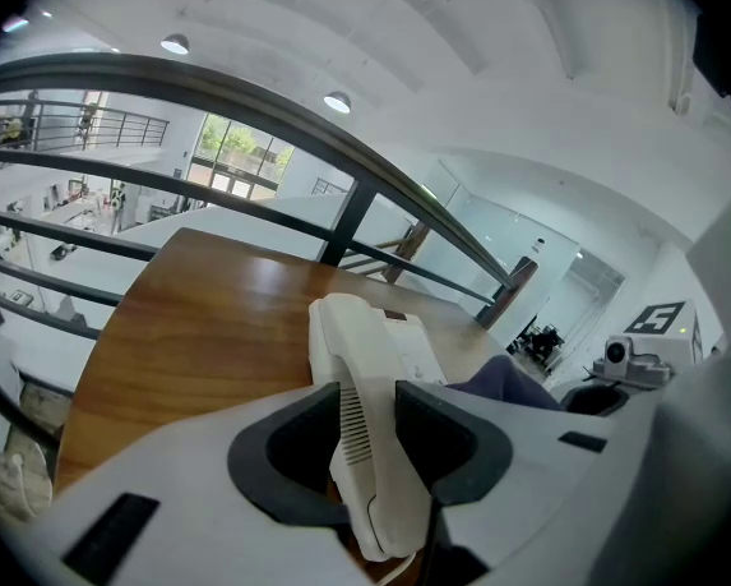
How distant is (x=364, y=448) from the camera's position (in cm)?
11.5

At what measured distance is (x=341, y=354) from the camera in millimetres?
137

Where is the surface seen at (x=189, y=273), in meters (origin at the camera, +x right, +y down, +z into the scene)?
(-0.240, -0.026, 0.210)

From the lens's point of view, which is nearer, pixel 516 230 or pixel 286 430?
pixel 286 430

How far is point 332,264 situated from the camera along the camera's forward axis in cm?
55.5

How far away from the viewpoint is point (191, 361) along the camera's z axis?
139 millimetres

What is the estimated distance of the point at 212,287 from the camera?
21.8 cm

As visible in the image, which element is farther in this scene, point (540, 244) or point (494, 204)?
point (494, 204)

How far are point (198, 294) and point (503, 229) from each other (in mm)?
5434

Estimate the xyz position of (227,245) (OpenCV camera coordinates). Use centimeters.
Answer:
(-25.2, -8.7, 30.7)

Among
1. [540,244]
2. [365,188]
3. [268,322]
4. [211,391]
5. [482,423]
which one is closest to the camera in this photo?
[482,423]

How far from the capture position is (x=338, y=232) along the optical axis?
50.5 cm

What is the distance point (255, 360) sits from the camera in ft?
0.595

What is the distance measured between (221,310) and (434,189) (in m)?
5.143

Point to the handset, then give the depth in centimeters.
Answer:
(350,350), 13.3 centimeters

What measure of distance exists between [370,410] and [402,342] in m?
0.122

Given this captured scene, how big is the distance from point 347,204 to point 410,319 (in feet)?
1.159

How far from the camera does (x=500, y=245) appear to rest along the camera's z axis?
401.7cm
